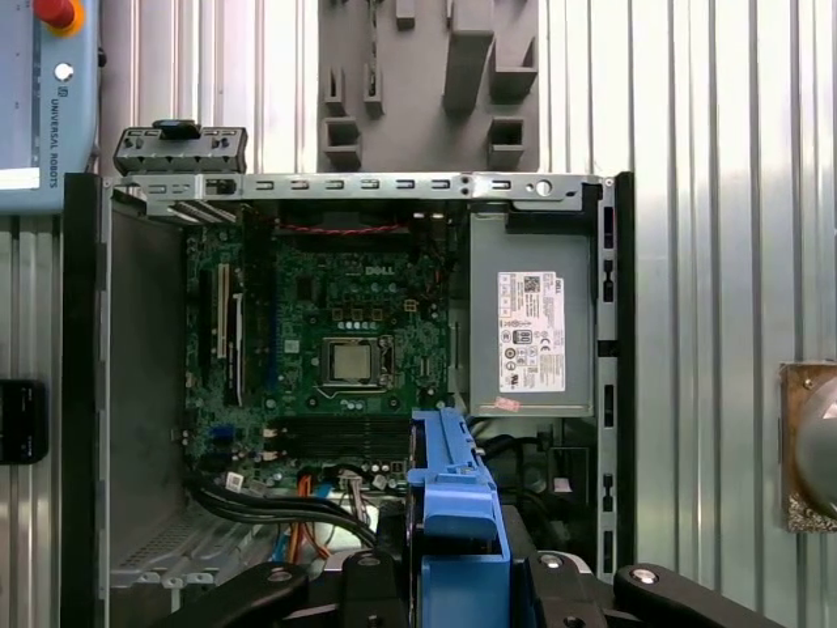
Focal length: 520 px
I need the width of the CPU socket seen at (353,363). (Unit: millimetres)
45 mm.
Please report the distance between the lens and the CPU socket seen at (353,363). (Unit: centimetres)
47.0 cm.
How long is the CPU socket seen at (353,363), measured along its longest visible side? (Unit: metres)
0.065 m.
